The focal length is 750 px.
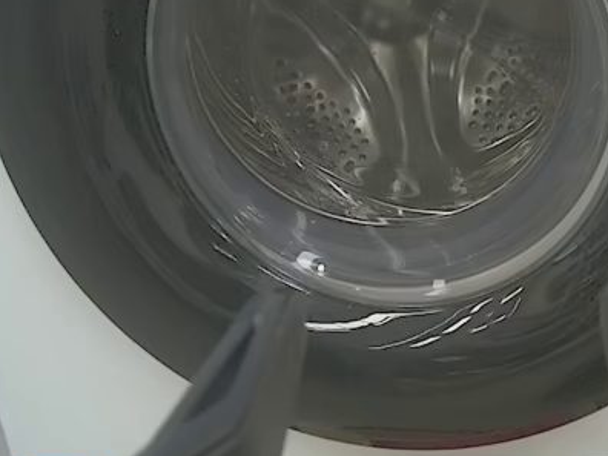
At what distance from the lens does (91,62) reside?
1.692ft

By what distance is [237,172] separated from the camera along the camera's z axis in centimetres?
58.6

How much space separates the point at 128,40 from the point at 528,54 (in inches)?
10.44

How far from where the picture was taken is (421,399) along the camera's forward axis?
55.0 cm

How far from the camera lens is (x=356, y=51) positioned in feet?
1.79

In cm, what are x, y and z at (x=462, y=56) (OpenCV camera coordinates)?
(11.3, -12.3, 52.7)

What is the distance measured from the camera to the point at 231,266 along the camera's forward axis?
0.56 m

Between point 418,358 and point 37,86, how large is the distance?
0.31 metres

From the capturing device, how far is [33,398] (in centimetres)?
65.8

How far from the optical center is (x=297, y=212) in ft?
1.97

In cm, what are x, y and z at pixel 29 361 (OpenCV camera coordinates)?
(-20.6, 10.5, 64.1)

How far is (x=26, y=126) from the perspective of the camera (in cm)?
51.7

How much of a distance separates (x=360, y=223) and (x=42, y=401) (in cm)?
29.2

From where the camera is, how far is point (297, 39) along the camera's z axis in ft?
1.80

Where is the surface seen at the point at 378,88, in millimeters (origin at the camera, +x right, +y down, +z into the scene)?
(55, -102, 555)
